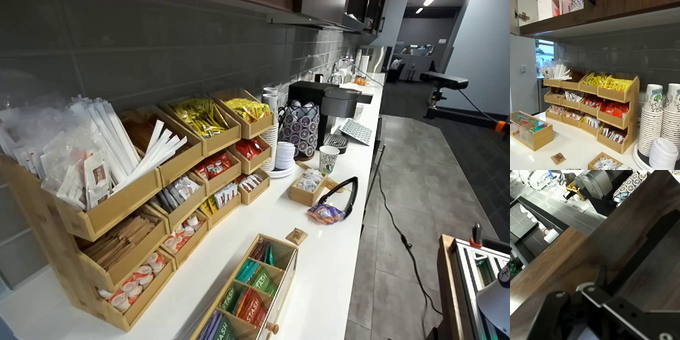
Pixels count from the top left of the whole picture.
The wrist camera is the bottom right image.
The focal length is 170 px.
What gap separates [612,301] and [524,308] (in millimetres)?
108

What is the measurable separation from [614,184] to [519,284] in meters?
0.840

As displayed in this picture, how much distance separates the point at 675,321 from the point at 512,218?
7.745 feet

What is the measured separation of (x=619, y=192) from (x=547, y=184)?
137.5cm

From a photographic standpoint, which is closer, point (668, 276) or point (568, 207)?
point (668, 276)

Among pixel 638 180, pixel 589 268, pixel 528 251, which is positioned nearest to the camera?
pixel 589 268

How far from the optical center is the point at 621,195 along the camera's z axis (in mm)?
1161

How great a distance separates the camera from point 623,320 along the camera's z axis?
0.080 metres

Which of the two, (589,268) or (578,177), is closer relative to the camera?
(589,268)

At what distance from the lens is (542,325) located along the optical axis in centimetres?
8.8

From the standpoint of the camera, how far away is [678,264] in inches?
7.04

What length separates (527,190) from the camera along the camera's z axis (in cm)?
265.9

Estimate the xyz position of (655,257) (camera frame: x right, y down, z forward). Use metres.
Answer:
(0.065, 0.003, 0.178)

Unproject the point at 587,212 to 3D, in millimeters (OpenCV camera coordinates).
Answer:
(-64, -411, 1715)

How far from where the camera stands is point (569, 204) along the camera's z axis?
6.281 feet

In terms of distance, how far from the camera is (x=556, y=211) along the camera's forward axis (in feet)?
6.423

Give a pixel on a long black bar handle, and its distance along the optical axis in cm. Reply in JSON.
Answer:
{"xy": [636, 260], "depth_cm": 17.7}

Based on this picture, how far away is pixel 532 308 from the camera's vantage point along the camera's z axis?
6.68 inches
